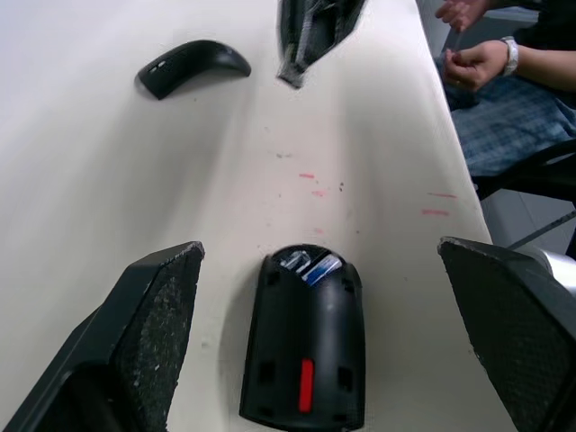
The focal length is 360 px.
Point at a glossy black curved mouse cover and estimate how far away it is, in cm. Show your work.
Pixel: (193, 66)
Opposite edges: (138, 80), (238, 54)
Apparent span = √((238 - 138)² + (80 - 54)²) = 103 px
Actual span ≈ 10.2 cm
Depth = focal length × actual span / apparent span = 360 × 10.2 / 103 = 35.7 cm
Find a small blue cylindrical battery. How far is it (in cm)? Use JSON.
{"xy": [317, 267], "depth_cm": 19.5}
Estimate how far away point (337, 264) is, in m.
0.20
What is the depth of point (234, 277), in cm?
21.4
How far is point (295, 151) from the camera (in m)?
0.29
